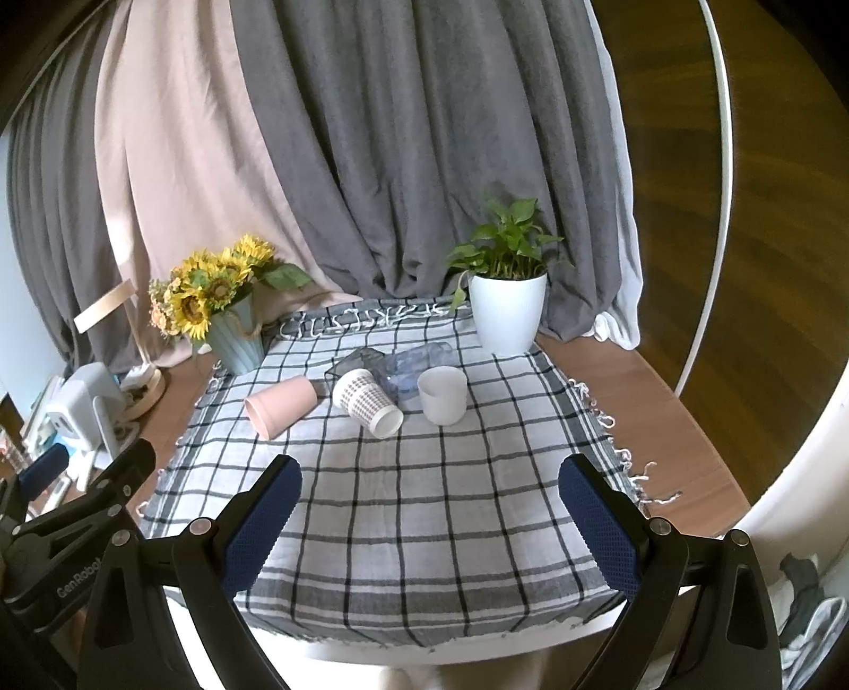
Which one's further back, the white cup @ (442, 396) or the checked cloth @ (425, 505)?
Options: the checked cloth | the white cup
the white cup
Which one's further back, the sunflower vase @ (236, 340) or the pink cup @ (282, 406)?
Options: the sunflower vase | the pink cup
the sunflower vase
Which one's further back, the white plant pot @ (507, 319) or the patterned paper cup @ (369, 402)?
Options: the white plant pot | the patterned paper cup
the white plant pot
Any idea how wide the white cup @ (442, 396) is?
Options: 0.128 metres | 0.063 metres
0.063 metres
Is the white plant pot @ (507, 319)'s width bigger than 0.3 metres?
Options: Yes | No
No
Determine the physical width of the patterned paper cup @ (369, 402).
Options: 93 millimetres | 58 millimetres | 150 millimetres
58 millimetres
